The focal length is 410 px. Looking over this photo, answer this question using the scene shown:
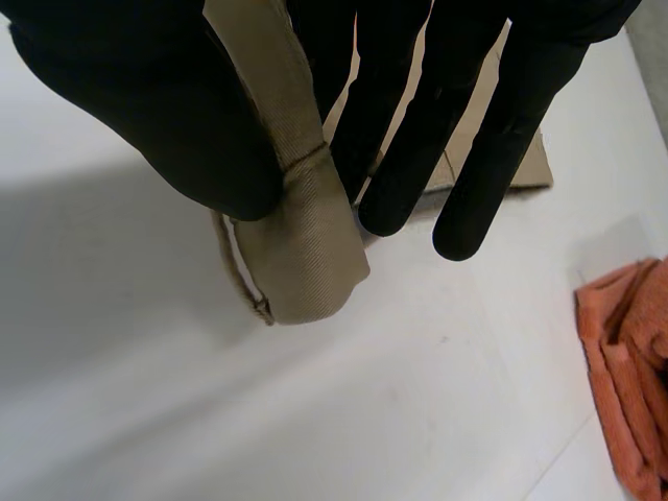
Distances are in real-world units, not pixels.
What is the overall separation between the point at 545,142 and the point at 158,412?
41.2 cm

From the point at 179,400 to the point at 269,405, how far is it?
46 mm

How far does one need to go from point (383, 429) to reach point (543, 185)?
0.926 feet

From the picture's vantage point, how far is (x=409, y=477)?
246 mm

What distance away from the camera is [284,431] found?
0.694 feet

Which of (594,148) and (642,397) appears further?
(594,148)

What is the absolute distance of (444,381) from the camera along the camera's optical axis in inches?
10.84

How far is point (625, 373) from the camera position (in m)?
0.35

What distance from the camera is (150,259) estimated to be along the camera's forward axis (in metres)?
0.19

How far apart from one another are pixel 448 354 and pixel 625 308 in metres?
0.24

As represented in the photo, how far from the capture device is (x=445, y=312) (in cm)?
28.8

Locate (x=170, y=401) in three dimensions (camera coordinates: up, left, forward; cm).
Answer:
(-7.0, 7.3, 18.7)

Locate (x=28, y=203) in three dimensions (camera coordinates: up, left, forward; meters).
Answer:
(0.019, 0.128, 0.172)

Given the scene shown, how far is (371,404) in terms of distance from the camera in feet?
0.79

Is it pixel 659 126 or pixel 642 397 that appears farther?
pixel 659 126

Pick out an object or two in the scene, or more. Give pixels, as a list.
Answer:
- tan shorts [304, 240]

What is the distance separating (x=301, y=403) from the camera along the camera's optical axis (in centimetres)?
21.9

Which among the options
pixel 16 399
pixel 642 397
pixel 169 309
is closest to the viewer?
pixel 16 399
